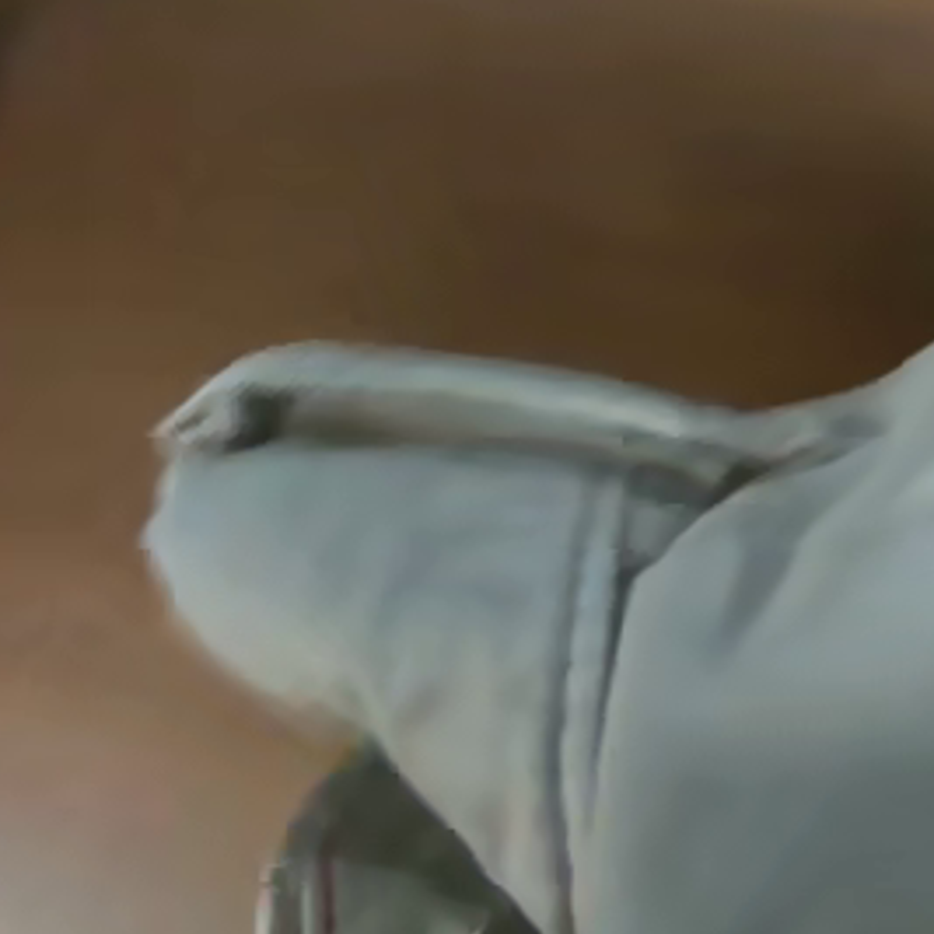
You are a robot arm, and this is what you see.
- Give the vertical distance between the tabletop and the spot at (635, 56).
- Measured up from the tabletop, the spot at (635, 56) is at 0.0 centimeters.
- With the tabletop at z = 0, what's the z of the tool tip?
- To bring its tips level with the tabletop, the hand must descend 28.1 centimeters.
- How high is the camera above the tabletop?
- The camera is 38.0 centimeters above the tabletop.
